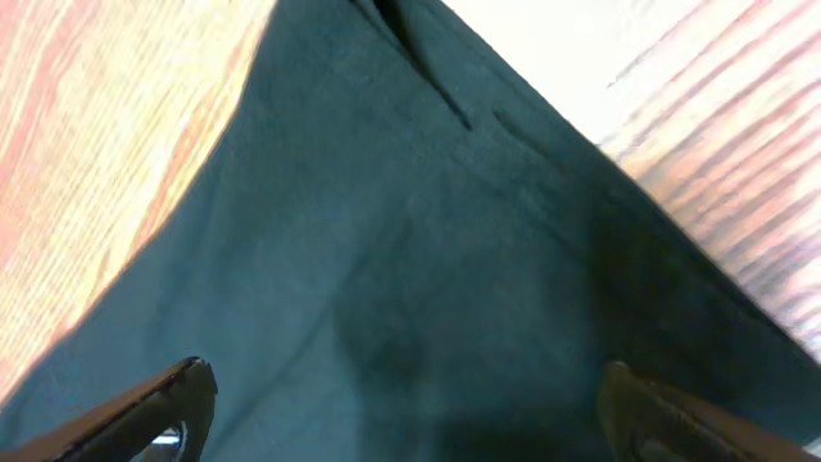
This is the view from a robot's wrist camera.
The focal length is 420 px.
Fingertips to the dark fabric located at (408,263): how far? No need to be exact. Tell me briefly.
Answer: My estimate: 6 centimeters.
